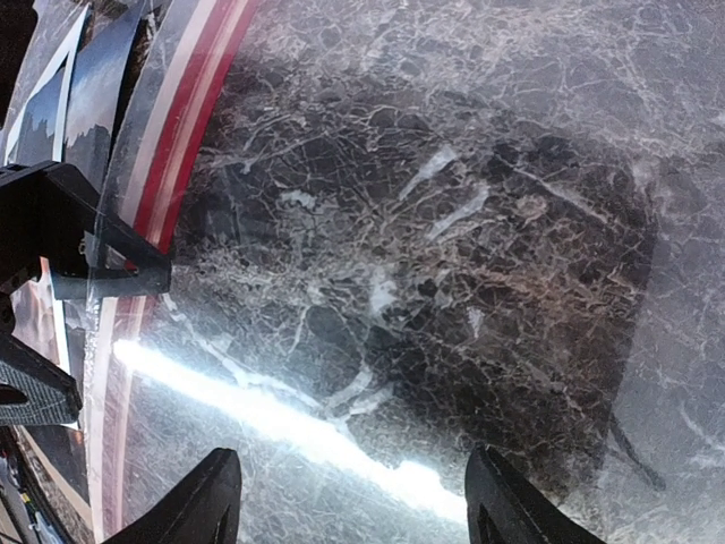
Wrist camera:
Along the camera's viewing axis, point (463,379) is 10.9 centimeters out.
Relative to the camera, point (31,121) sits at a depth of 31.9 centimeters.
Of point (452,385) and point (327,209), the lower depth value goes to point (452,385).
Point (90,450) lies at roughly 18.2 centimeters from the camera.
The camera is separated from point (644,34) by 8.1 centimeters.
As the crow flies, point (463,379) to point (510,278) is 3.3 centimeters.
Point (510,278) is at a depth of 10.4 centimeters.
